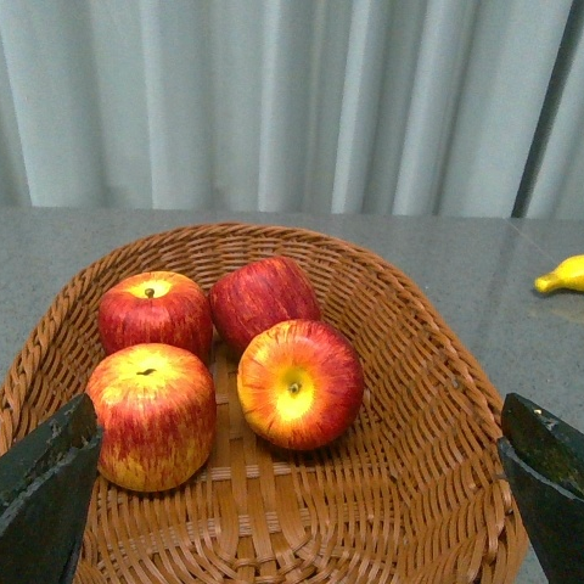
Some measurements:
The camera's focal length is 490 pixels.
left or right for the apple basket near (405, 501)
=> right
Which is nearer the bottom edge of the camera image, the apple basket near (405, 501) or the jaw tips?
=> the apple basket near (405, 501)
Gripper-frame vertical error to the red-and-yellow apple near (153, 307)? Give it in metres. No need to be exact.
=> down: 0.08 metres
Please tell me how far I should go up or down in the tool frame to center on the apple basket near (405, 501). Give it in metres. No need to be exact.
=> down: 0.14 metres
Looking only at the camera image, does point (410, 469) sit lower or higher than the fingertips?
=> lower
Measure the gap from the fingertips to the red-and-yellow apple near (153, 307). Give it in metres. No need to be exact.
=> 0.20 metres
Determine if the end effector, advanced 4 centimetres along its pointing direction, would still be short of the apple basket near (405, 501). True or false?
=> true
